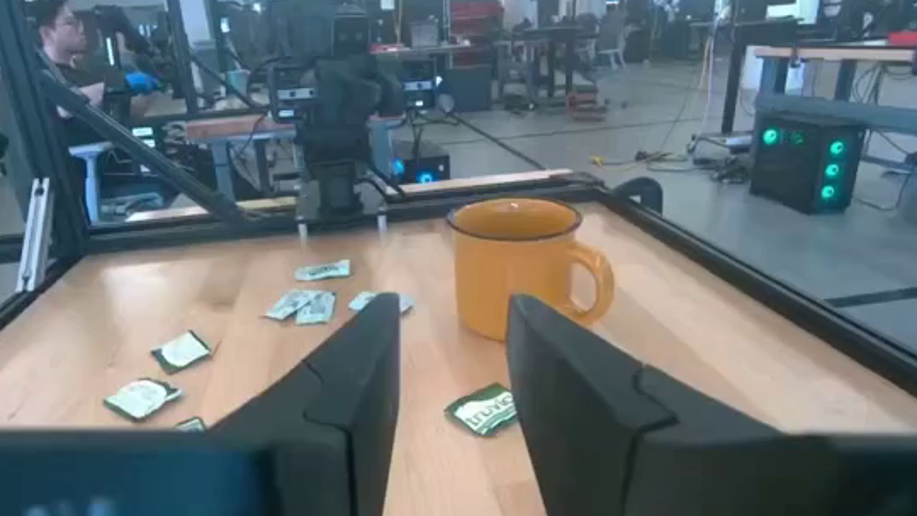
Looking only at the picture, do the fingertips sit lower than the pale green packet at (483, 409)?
No

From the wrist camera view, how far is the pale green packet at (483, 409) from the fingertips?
11.2 in

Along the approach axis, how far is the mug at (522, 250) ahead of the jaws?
11.6 in

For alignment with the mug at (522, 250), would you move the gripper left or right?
Right

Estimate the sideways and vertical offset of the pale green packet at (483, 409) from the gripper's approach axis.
Right by 1.8 in; down by 7.2 in

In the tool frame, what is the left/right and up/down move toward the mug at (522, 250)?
Right by 3.2 in; down by 3.9 in

